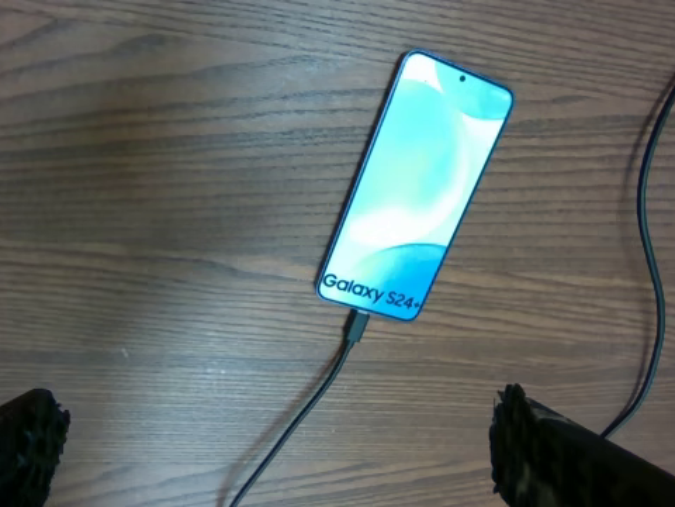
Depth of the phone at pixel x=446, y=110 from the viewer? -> Somewhere near 0.27 m.
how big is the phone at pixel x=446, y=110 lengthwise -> I'd say 0.16 m.
